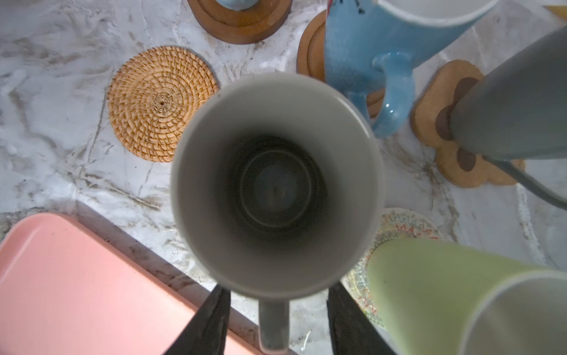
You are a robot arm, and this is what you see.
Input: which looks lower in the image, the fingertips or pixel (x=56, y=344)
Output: Pixel (x=56, y=344) is lower in the image.
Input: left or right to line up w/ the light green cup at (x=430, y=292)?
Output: The light green cup at (x=430, y=292)? right.
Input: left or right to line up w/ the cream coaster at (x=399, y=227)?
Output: The cream coaster at (x=399, y=227)? right.
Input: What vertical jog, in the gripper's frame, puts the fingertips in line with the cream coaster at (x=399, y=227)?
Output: It's 3.8 centimeters down in the gripper's frame.
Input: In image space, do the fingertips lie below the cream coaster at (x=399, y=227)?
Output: Yes.
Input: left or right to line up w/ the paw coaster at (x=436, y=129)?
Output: The paw coaster at (x=436, y=129)? right.
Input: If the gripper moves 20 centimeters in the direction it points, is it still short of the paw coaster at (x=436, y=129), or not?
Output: No.
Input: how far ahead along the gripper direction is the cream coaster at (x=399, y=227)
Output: The cream coaster at (x=399, y=227): 8.5 centimeters.
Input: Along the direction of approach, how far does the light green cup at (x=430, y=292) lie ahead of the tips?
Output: Looks like 0.5 centimeters.
